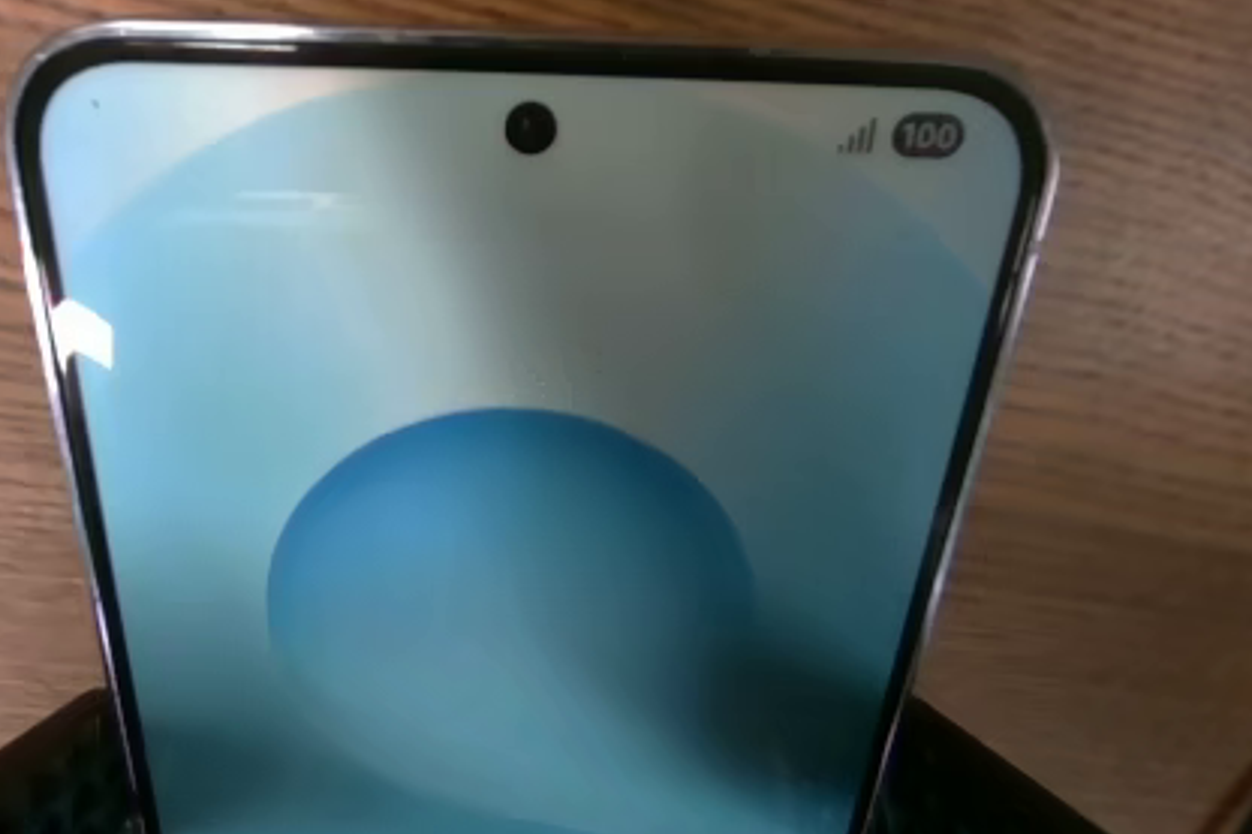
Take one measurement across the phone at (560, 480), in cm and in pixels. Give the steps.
Physical size: about 7.1 cm
Opposite edges: (70, 480), (967, 480)
Apparent size = 967 - 70 = 897 px
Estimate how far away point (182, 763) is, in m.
0.088
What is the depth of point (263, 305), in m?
0.070
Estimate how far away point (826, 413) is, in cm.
7.4
